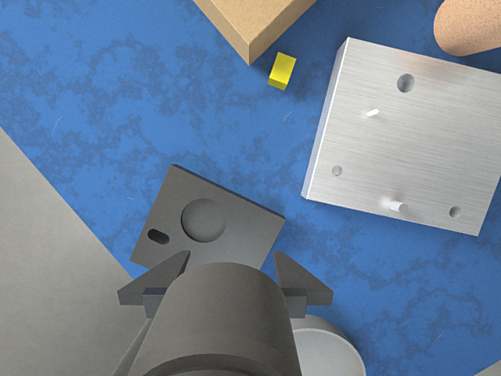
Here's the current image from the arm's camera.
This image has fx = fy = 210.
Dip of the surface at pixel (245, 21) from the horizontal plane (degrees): 0
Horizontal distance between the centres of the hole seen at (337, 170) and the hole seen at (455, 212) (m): 0.13
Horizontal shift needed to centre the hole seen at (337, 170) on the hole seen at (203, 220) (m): 0.14
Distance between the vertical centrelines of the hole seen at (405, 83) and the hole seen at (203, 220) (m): 0.23
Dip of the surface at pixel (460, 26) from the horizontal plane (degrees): 77
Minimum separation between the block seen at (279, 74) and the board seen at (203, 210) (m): 0.11
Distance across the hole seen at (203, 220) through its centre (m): 0.05
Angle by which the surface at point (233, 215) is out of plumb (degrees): 90
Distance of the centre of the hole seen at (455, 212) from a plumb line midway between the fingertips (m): 0.22
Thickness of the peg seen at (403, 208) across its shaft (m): 0.01
